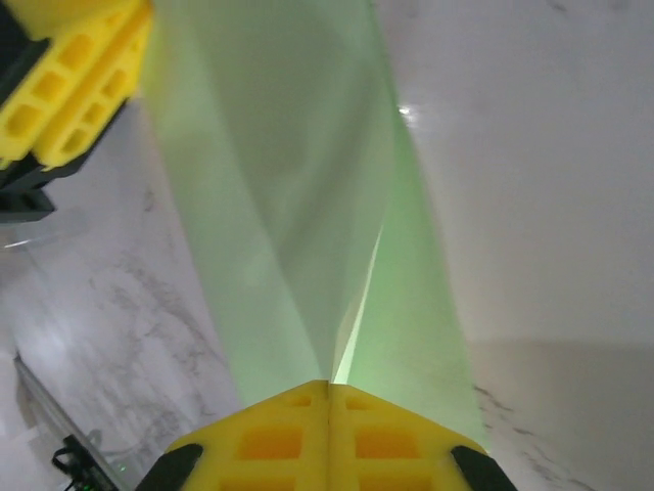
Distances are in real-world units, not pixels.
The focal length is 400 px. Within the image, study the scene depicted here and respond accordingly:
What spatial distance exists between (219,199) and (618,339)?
111mm

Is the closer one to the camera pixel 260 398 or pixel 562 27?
pixel 562 27

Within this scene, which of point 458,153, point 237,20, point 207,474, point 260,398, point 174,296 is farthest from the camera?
point 174,296

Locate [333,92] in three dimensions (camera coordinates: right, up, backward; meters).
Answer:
(0.002, 0.035, -0.091)

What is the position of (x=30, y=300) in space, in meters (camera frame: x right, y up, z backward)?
(-0.292, -0.050, -0.392)

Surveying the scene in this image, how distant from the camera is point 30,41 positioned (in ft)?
0.29

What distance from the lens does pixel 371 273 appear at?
99 millimetres

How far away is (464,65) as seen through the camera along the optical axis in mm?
71

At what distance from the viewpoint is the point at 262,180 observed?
0.378ft

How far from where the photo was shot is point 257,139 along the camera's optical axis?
4.40 inches

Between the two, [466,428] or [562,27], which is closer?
[562,27]

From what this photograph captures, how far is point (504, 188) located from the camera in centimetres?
7.3

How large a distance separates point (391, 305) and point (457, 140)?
0.137 ft

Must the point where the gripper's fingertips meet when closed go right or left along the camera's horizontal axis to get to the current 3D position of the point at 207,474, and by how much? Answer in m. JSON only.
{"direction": "left", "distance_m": 0.017}

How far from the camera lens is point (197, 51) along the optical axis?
0.384ft

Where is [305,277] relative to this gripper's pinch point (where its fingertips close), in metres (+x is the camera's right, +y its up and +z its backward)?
(-0.007, 0.028, -0.023)

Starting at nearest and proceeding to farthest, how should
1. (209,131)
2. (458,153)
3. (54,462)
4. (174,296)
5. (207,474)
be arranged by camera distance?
(207,474) < (458,153) < (209,131) < (174,296) < (54,462)

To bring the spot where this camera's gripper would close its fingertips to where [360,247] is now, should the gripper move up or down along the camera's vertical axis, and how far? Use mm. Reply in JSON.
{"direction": "up", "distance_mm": 36}

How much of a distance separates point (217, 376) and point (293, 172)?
107 millimetres

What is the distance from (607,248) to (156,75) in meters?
0.14

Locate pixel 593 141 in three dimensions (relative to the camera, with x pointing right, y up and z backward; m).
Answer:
(0.042, 0.017, -0.062)

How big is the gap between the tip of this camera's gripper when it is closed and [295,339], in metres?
0.04

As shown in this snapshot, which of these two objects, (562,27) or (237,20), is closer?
(562,27)

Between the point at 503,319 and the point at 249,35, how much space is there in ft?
0.30

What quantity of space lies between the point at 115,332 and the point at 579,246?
0.25 m

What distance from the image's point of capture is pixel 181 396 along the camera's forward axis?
0.672 feet

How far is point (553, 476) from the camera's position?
0.274 feet
